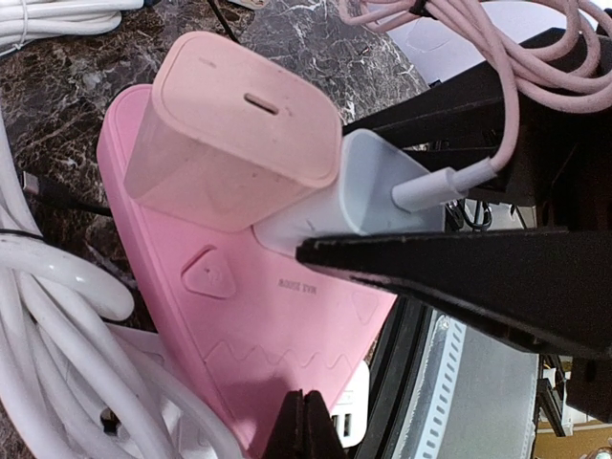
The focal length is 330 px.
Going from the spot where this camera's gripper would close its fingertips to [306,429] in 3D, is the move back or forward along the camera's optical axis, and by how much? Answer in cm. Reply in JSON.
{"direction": "back", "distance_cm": 2.1}

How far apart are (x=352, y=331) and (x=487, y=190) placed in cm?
7.2

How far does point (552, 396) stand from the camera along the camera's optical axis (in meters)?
0.489

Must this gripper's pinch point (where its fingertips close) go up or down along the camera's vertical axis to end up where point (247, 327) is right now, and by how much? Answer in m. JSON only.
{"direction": "up", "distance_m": 0.025}

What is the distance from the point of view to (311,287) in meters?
0.114

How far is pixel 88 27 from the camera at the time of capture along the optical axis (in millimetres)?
126

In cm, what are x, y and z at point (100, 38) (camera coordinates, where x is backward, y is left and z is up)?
(-14.6, 11.6, 11.3)

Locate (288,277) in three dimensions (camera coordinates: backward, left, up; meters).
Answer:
(-0.109, 0.003, -0.016)

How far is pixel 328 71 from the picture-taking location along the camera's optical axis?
27.9 cm

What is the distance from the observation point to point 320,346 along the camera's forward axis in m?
0.110

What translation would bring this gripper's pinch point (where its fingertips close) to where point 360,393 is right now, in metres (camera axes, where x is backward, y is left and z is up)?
(-0.063, -0.031, -0.031)

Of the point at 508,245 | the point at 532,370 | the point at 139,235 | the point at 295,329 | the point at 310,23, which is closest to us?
the point at 508,245

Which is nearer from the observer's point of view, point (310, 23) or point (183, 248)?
point (183, 248)

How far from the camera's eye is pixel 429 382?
0.801ft

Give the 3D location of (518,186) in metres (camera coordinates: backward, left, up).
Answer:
(-0.091, -0.073, 0.014)

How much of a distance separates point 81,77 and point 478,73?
179mm

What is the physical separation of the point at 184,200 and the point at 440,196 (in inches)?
2.39

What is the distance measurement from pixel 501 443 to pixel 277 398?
435mm

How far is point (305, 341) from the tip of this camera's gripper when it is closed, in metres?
0.022

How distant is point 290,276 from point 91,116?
12.8 centimetres

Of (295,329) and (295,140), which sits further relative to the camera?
(295,329)

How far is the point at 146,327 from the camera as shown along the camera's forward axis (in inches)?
5.00

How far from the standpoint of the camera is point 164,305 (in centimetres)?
8.1

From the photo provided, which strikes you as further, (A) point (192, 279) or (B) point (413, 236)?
(A) point (192, 279)

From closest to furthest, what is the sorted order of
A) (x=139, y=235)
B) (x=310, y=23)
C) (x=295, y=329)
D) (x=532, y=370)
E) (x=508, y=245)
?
(x=508, y=245)
(x=139, y=235)
(x=295, y=329)
(x=310, y=23)
(x=532, y=370)

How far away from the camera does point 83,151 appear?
0.130m

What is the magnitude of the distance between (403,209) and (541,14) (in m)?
0.583
